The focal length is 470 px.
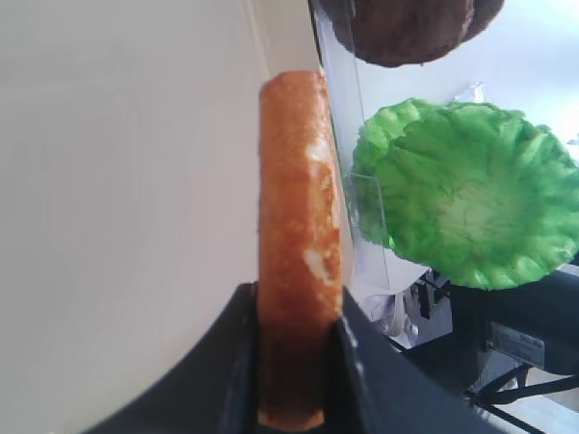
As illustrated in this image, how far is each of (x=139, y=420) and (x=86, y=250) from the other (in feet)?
0.478

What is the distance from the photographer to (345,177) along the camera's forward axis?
0.275 metres

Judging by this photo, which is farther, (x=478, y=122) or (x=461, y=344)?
(x=461, y=344)

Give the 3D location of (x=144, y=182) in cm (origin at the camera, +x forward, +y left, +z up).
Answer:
(20.4, 6.3, 1.5)

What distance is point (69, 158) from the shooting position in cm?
18.2

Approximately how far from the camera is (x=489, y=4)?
201 millimetres

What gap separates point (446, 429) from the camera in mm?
62

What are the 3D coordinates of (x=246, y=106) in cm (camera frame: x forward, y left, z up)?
(23.0, 2.1, 5.4)

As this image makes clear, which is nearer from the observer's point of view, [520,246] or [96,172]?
[96,172]

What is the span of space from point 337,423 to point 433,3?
174 millimetres

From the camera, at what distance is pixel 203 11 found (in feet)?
0.665

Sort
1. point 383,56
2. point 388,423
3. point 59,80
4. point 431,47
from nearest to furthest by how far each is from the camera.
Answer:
point 388,423 → point 59,80 → point 431,47 → point 383,56

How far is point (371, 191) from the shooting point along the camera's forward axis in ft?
0.915

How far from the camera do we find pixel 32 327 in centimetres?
18.8

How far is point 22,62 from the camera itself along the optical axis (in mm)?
164

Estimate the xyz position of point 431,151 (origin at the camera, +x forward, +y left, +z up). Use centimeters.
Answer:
(25.6, -7.7, 3.6)

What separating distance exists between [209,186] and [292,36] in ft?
0.270

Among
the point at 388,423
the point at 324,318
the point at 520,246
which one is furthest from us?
the point at 520,246

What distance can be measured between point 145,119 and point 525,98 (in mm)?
381

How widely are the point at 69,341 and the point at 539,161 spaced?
0.236 meters

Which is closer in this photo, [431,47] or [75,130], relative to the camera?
[75,130]

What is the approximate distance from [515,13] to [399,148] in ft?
0.759

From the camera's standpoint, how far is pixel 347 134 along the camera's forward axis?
270 millimetres
